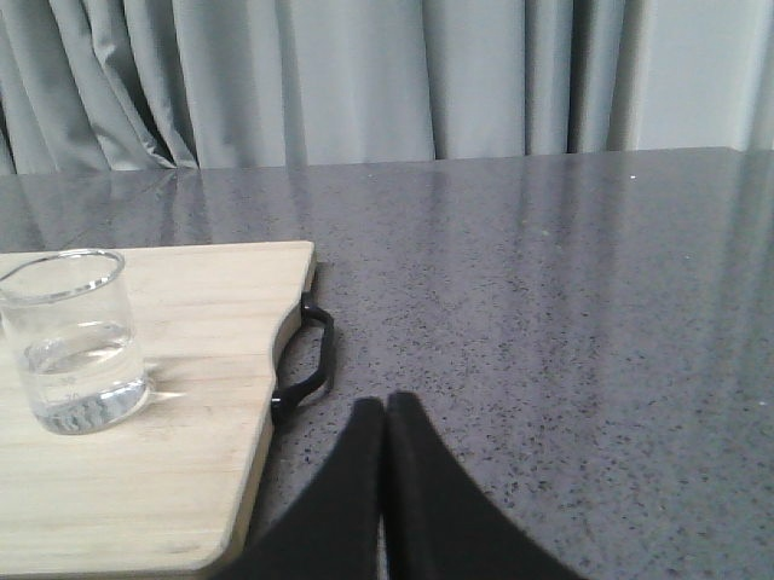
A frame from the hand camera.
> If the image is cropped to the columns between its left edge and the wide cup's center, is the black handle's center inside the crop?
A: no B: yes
A
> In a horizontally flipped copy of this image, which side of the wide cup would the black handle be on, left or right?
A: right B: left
B
